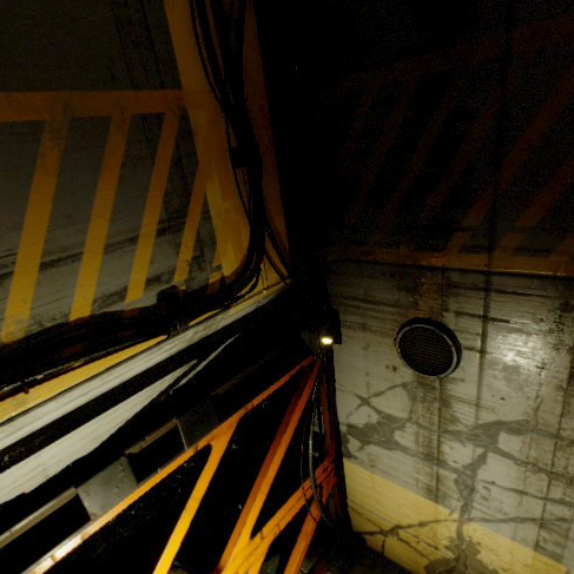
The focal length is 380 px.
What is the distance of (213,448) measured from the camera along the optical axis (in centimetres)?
428

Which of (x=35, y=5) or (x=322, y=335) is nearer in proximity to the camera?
(x=35, y=5)

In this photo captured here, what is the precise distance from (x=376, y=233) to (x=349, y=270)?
674mm

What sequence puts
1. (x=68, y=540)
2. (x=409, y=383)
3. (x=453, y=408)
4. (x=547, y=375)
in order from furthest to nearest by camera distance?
(x=409, y=383) → (x=453, y=408) → (x=547, y=375) → (x=68, y=540)

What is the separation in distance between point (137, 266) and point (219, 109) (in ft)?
5.77

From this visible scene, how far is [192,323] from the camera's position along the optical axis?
3.85m

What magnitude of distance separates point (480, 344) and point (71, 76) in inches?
182

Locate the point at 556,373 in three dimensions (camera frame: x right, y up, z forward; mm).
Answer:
(2819, -911, 3928)

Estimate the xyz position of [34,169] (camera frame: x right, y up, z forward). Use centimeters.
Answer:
(-177, 82, 270)

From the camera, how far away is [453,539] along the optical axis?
565 cm

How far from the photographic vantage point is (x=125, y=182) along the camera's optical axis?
3.19 meters

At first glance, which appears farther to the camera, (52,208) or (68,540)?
(68,540)

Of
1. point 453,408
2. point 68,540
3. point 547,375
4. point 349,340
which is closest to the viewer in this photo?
point 68,540

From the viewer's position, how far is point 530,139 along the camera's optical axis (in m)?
3.47

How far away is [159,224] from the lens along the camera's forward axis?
346 cm

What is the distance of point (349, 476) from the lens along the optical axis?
22.3ft

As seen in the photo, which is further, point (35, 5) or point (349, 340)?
point (349, 340)

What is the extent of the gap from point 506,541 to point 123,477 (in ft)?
17.0

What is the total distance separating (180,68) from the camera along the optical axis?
3474 mm

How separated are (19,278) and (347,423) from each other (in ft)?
17.3

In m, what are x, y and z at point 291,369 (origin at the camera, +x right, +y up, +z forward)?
(0.06, -1.16, 5.16)

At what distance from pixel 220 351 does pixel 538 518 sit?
4692 mm

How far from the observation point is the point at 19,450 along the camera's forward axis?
3217 mm
